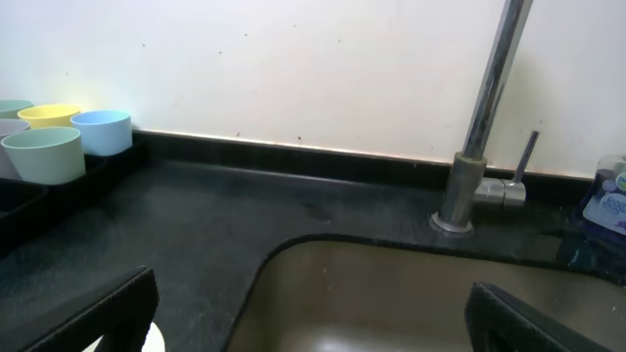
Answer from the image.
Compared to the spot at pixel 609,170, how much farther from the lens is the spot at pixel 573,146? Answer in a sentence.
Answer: It's 6.8 centimeters deeper.
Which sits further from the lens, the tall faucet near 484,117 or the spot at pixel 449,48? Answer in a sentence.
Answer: The spot at pixel 449,48 is further.
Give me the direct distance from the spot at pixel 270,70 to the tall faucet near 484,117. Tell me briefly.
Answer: Looks like 29.0 centimeters.
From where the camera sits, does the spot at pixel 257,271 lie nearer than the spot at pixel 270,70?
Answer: Yes
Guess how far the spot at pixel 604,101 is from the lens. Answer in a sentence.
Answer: The depth is 42.2 centimeters.
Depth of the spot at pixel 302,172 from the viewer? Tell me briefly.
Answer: Estimated at 50.4 centimeters.
